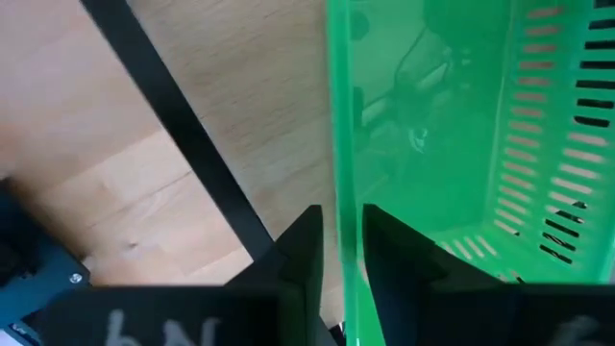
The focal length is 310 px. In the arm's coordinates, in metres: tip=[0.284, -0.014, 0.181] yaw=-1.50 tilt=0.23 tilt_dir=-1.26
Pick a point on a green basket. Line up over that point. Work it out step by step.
Green basket: at (473, 81)
Spot straight below the gripper: (308, 181)
Gap right in the image ≈ 0.086 m
Gap up in the image ≈ 0.047 m
Image right, in the arm's axes = (cos(yaw), sin(yaw)) = (cos(-1.50), sin(-1.50)) = (0.071, -0.997)
Image up, in the arm's axes = (-sin(yaw), cos(yaw)) = (0.997, 0.071)
Move = gap right · image right + gap up · image up = 0.086 · (0.071, -0.997) + 0.047 · (0.997, 0.071) = (0.053, -0.082) m
Target = tip + move = (0.284, -0.014) + (0.053, -0.082) = (0.337, -0.096) m
Length of the move = √(0.053² + (-0.082)²) = 0.098 m
Lined up before the move (within 0.02 m)? 0.098 ≥ 0.02, so no
